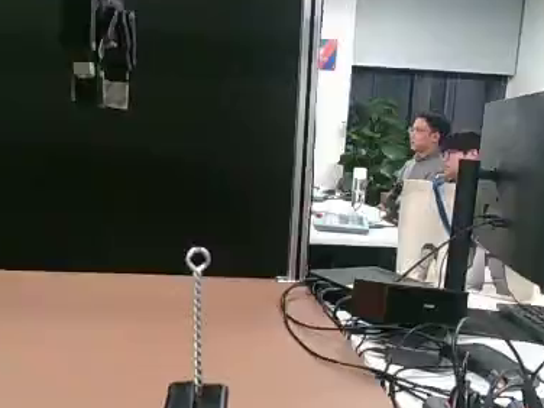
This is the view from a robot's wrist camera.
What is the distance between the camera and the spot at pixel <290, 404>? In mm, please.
~732 mm

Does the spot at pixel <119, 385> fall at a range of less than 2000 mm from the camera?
Yes

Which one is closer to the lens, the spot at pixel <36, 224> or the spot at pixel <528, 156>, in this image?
The spot at pixel <528, 156>

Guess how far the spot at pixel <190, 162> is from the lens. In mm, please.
~1311 mm

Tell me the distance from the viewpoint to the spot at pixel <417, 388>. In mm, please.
~806 mm

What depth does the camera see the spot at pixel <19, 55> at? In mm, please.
~1234 mm

